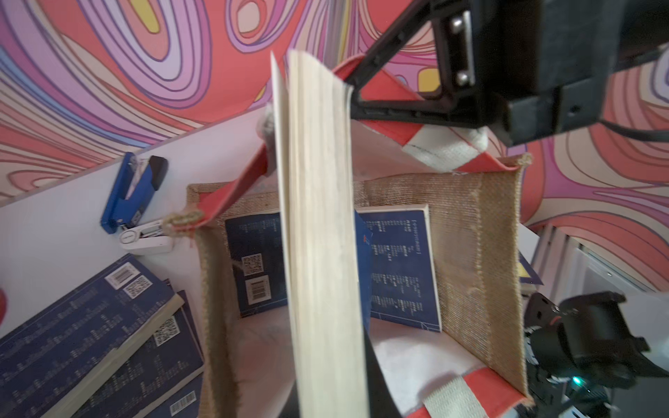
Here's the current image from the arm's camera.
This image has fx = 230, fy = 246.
Compared with the point at 587,384, is the point at 94,392 farther from the camera?
A. No
B. Yes
A.
Where along the depth axis is the point at 190,311, counting from the camera?
A. 159 mm
B. 319 mm
B.
Camera distance of the point at 555,364?
A. 103 mm
B. 183 mm
C. 324 mm
D. 58 mm
C.
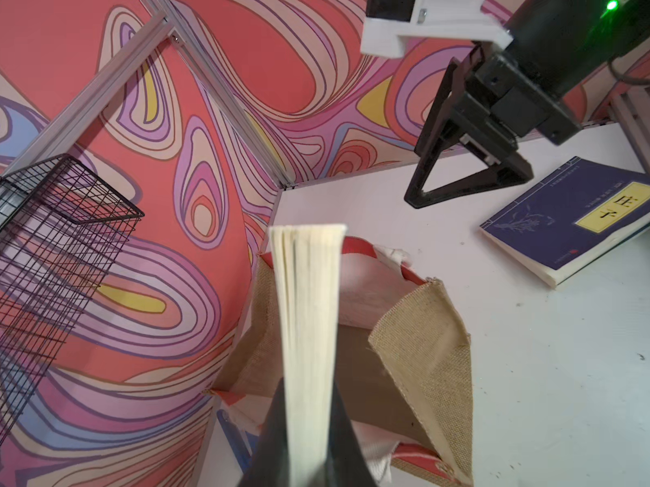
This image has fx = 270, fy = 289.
Compared with the point at 545,449, is the point at 543,128 farther from the camera?
A. Yes
B. No
B.
Where along the depth axis is the point at 55,21, counting from the camera?
A. 626 mm
B. 365 mm
B.
Camera distance of the point at 454,69?
A. 50 mm
B. 23 mm
C. 109 mm
D. 239 mm
D.
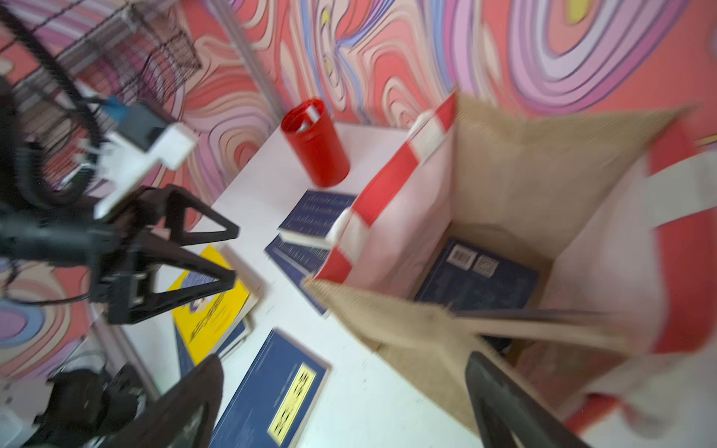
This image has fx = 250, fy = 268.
Compared with the point at 161,69, is the point at 425,432 farther from the camera?
A. No
B. Yes
A.
Where along the depth axis is the point at 416,181, counting from the camera?
A. 283 mm
B. 172 mm
A.
Camera distance of the point at 121,55?
A. 882 mm
B. 327 mm
C. 537 mm
C.
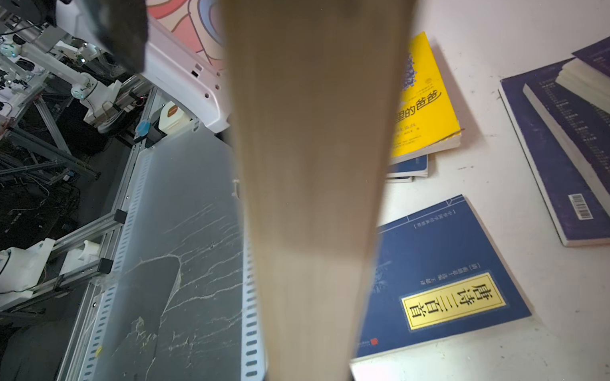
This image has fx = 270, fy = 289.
Compared with the point at 161,111, is the point at 124,116 farther from the camera?
A. Yes
B. No
A.
Where along the depth axis is the point at 233,245, counting from the camera?
A. 863 mm
B. 474 mm
C. 260 mm
D. 1572 mm
B.
Camera distance of the point at 590,82?
A. 158 mm
B. 272 mm
B.
